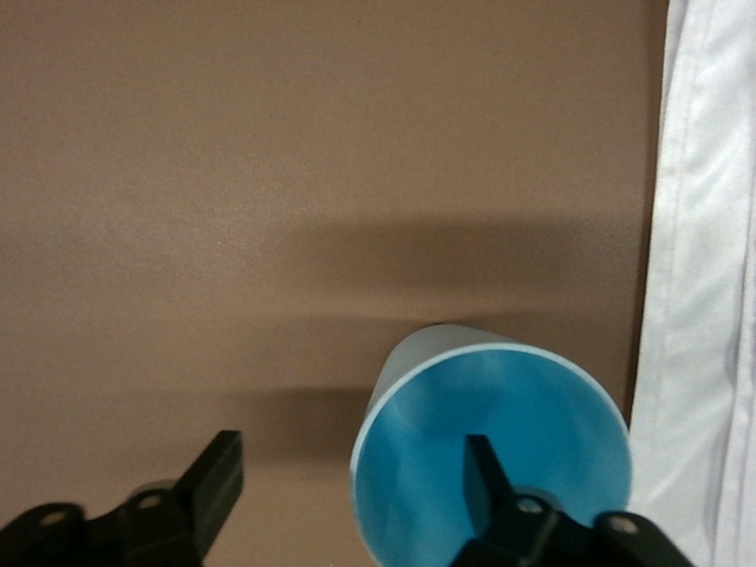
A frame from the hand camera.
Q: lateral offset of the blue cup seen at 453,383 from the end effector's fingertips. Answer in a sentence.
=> The arm's lateral step to align the jaws with the blue cup seen at 453,383 is 0.04 m to the right.
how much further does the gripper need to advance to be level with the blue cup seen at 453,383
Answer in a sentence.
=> Moving straight along its axis, the tool tip reaches the level of the blue cup seen at 453,383 after 0.04 m.
